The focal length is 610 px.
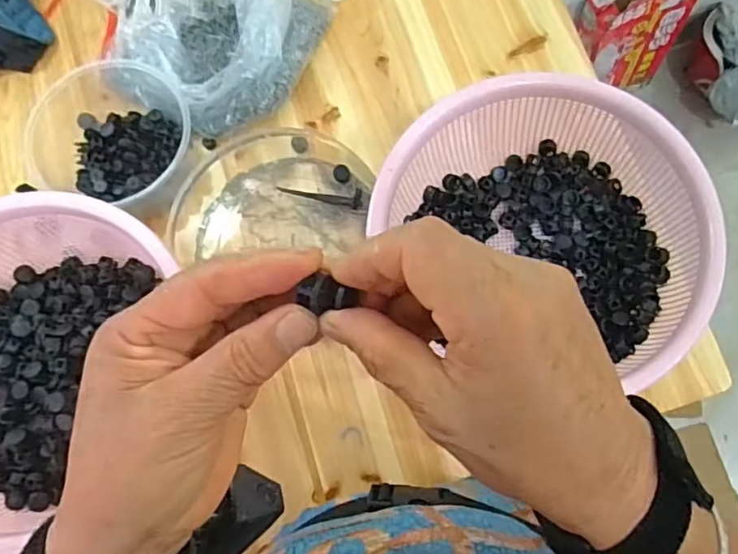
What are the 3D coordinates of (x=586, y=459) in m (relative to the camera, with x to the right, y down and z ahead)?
(0.069, 0.058, 0.185)

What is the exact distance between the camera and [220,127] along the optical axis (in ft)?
2.10

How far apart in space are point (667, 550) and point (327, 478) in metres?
0.40

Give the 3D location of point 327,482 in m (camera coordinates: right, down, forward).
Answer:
(-0.035, 0.187, 0.557)

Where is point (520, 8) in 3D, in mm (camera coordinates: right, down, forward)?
(165, -287, 643)

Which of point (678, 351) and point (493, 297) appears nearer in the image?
point (493, 297)

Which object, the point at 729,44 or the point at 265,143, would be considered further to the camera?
the point at 729,44

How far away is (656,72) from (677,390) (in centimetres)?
113.5

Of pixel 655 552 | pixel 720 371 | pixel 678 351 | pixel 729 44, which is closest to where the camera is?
pixel 655 552

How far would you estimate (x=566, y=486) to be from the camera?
185mm

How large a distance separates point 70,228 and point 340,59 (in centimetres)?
32.9

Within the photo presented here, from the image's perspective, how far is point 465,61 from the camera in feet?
2.10

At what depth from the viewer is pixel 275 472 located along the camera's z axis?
1.860 feet

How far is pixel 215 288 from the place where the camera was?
0.23m

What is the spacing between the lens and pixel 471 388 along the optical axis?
7.34 inches

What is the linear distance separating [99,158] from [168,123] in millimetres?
74

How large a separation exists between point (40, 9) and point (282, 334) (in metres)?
0.68

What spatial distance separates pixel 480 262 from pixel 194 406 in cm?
11.7

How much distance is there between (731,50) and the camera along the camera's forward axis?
1.23m

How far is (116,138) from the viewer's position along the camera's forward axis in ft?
2.08

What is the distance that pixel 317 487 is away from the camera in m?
0.55

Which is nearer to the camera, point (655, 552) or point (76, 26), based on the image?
point (655, 552)

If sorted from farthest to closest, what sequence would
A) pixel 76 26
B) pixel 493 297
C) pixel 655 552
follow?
pixel 76 26 → pixel 655 552 → pixel 493 297
